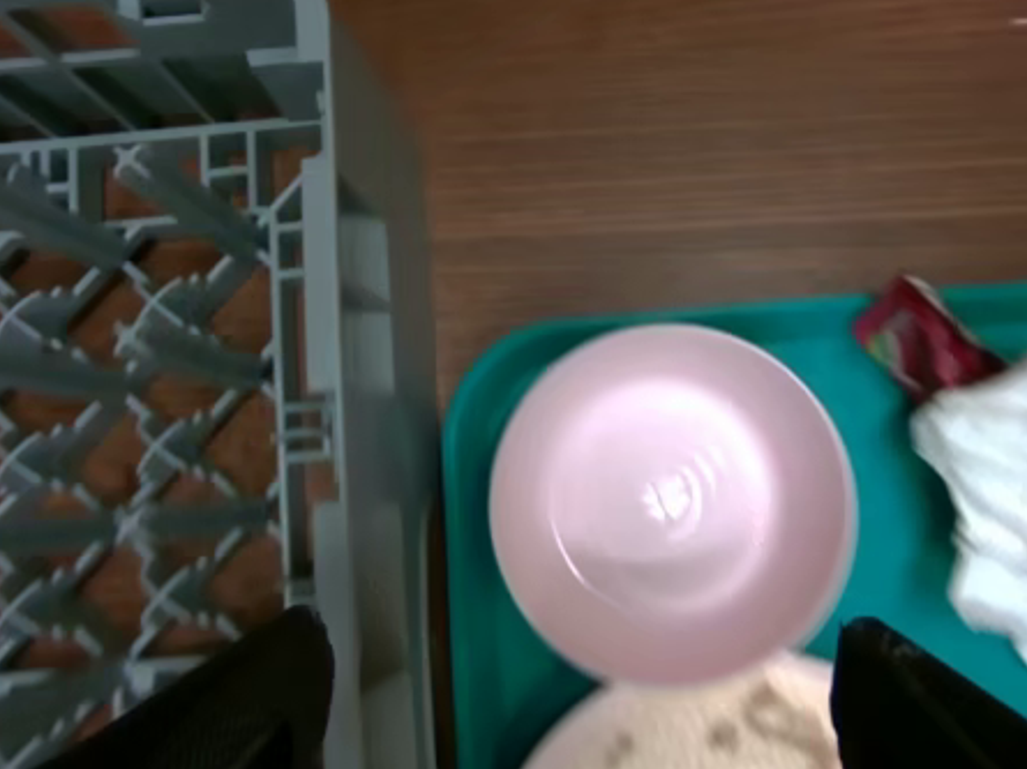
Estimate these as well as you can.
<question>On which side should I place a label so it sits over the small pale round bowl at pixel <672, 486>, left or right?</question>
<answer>Right</answer>
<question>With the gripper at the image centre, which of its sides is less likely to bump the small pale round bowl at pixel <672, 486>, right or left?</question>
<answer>Left</answer>
